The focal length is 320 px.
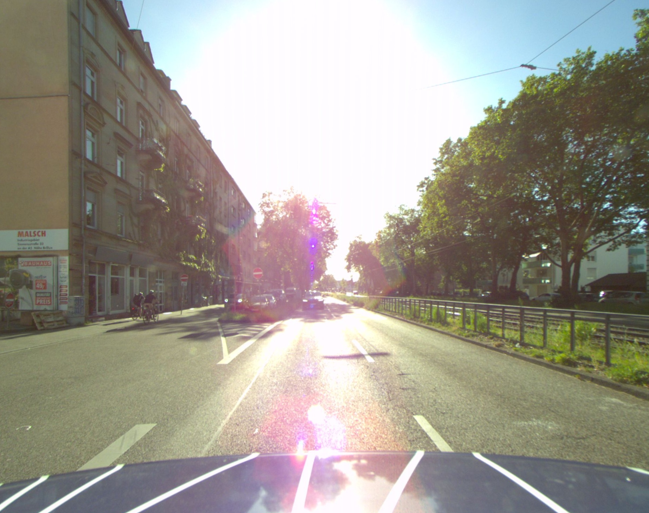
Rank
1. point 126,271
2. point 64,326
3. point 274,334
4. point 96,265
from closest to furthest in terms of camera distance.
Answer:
point 274,334 < point 64,326 < point 96,265 < point 126,271

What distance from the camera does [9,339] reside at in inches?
438

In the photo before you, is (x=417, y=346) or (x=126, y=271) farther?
(x=126, y=271)

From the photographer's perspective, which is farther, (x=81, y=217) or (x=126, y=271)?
(x=126, y=271)

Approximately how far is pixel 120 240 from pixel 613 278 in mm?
59698

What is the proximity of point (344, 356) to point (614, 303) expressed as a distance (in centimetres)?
3154

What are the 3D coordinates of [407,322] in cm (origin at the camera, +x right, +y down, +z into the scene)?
(372, 304, 1446)

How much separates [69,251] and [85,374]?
442 inches

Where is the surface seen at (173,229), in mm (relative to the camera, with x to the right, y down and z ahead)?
(-12652, -2197, 26473)

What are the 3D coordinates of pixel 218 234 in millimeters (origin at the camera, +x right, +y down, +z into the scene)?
(-13300, -2681, 39881)

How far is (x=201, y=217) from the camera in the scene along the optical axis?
30.0 m

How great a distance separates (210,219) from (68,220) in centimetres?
2200

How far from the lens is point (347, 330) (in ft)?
42.2

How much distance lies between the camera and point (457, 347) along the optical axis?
8.85m

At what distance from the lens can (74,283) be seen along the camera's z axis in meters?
15.1

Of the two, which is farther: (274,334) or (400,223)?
(400,223)

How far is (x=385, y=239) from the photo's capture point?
222ft

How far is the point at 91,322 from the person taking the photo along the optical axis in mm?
15917

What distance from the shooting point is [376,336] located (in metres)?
11.0

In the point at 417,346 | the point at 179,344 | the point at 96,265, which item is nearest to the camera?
the point at 417,346

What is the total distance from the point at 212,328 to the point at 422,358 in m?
10.6

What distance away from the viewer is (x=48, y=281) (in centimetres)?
1462

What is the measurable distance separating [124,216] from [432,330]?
63.5 feet
